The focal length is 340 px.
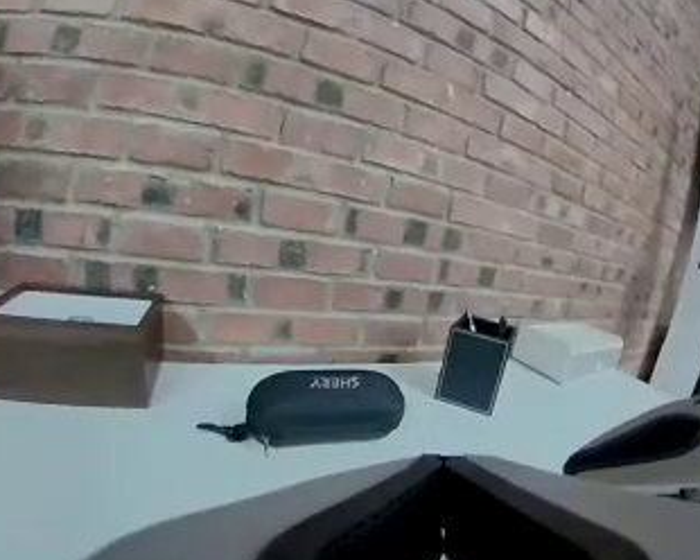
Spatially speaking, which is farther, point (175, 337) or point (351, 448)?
point (175, 337)

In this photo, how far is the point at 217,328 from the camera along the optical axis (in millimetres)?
492

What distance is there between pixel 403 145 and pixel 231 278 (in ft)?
1.051

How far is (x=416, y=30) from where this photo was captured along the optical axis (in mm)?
466

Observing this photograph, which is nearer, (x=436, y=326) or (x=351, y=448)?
(x=351, y=448)

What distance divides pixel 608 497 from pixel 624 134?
1001 mm

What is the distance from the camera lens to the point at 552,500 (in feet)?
0.195

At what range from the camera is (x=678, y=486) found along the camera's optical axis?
0.327ft

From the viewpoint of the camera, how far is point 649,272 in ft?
2.838

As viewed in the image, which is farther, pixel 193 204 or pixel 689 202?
pixel 689 202

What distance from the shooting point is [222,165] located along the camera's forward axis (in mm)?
445

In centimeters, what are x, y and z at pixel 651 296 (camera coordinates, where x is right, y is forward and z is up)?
(105.9, 91.1, -5.7)

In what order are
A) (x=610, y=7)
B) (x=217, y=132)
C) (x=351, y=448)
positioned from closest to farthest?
(x=351, y=448), (x=217, y=132), (x=610, y=7)

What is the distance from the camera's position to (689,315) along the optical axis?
0.818m

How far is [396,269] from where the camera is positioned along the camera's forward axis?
560 mm

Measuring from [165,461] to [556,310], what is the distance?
80.7 centimetres

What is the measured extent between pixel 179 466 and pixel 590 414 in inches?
22.26

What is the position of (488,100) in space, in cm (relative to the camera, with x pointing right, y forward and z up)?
(23.3, 53.4, 32.7)

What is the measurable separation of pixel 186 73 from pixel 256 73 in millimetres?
89

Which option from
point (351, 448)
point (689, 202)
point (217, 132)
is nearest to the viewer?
point (351, 448)

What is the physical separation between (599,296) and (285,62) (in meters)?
0.923

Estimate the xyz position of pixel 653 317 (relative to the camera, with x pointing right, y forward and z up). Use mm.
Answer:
(1127, 954, -140)

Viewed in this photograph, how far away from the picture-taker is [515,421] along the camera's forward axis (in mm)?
419
